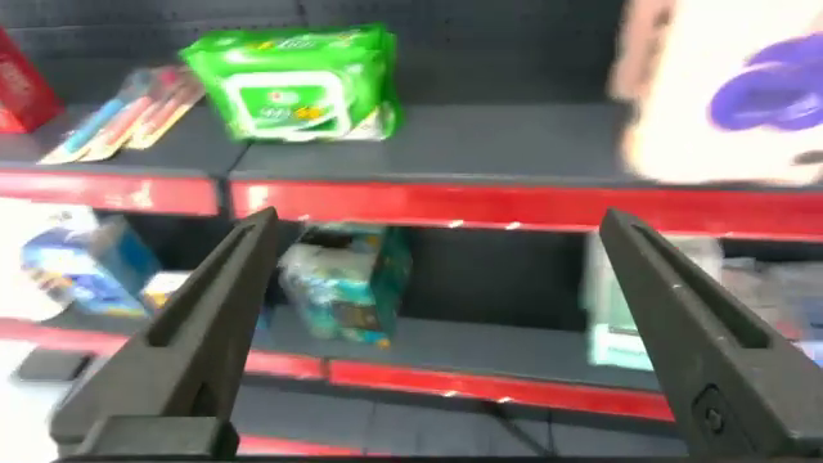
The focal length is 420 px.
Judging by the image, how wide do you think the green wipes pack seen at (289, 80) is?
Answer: About 10.8cm.
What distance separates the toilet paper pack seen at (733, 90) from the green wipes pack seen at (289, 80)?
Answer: I'd say 35.9cm.
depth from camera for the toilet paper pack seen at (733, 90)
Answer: Roughly 29.7cm.
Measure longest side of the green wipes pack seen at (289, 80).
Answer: It's about 18.5cm long.
